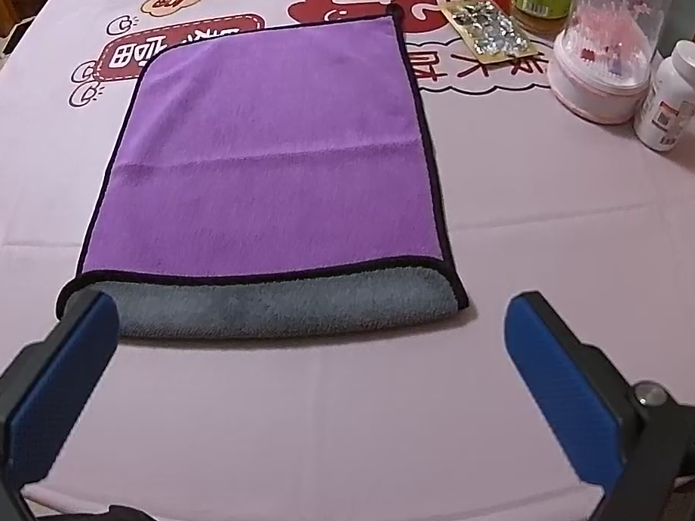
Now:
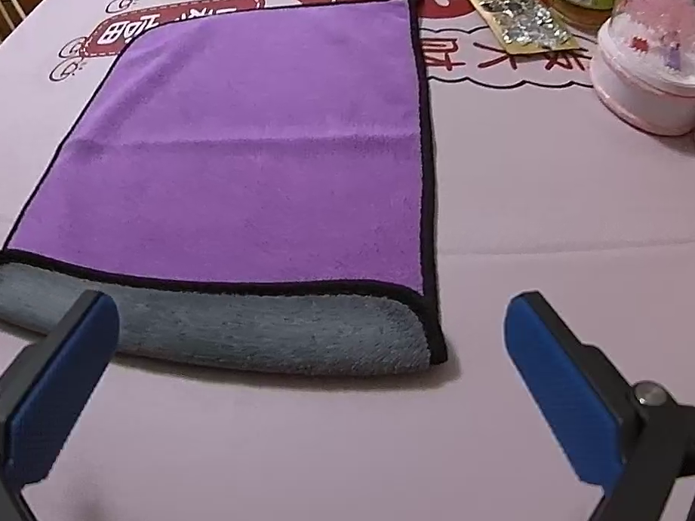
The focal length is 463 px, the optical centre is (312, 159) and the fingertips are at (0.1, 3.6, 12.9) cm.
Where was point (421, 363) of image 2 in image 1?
[452, 309]
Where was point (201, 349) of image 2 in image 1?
[292, 324]
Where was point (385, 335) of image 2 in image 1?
[424, 293]
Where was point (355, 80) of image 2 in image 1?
[359, 96]
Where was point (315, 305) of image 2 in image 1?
[370, 279]
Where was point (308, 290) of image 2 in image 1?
[362, 269]
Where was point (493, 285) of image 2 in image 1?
[492, 250]
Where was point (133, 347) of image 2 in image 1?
[235, 332]
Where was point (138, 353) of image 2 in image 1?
[238, 336]
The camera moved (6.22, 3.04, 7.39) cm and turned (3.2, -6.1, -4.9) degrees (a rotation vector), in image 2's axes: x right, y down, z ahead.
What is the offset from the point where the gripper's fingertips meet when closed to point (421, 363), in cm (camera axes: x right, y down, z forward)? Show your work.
Match in image 1: (452, 309)
Lens distortion: significant, but it mostly cancels in the depth
Without the rotation = (452, 309) rotated by (-3.2, 6.1, 4.9) degrees = (496, 359)
Disparity in x = 496 - 421 = 75 px
Pixels from centre = 496 - 312 = 184 px
Depth = (focal length × move right - pixels from centre × move ahead) / disparity = (463 × 6.22 - 184 × 7.39) / 75 = (2879.86 - 1359.76) / 75 = 1520.1 / 75 = 20.3 cm
Right of the camera ≈ 5.2 cm
Down from the camera ≈ 9.8 cm
Offset = (right, down, depth) - fingertips = (5.2, 9.8, 20.3) - (0.1, 3.6, 12.9) = (5.1, 6.2, 7.4) cm
Would closing now pinch that exact spot? no
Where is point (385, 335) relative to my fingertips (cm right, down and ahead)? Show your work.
Match in image 1: (424, 293)
Lens distortion: small
Without the rotation = (424, 293) rotated by (-3.2, 6.1, 4.9) degrees = (467, 338)
Disparity in x = 467 - 385 = 82 px
Pixels from centre = 467 - 312 = 155 px
Depth = (focal length × move right - pixels from centre × move ahead) / disparity = (463 × 6.22 - 155 × 7.39) / 82 = (2879.86 - 1145.45) / 82 = 1734.41 / 82 = 21.2 cm
Right of the camera ≈ 3.5 cm
Down from the camera ≈ 8.5 cm
Offset = (right, down, depth) - fingertips = (3.5, 8.5, 21.2) - (0.1, 3.6, 12.9) = (3.4, 4.9, 8.3) cm
Would closing now pinch that exact spot? no
